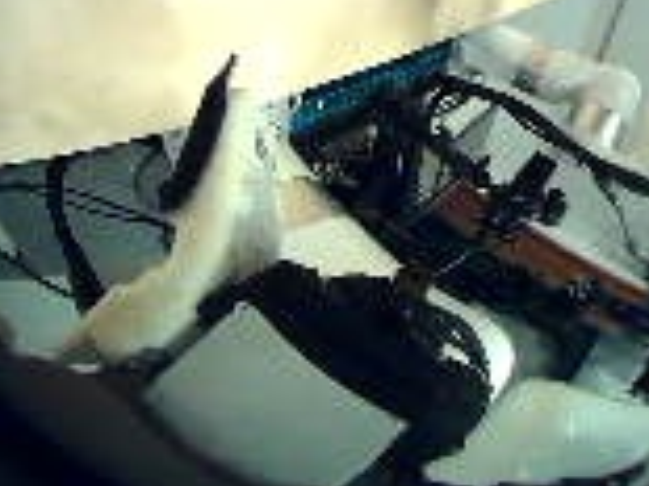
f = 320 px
Q1. Camera-to-spot at [584, 219] range?
A: 87 centimetres B: 147 centimetres
A1. B

Q2. The spot at [328, 140] and the spot at [638, 69]: which is further from the camera?
A: the spot at [638, 69] B: the spot at [328, 140]
A2. A

Q3. Give me the range from the camera to the spot at [416, 161].
A: 328 centimetres B: 115 centimetres C: 194 centimetres D: 68 centimetres
A3. D

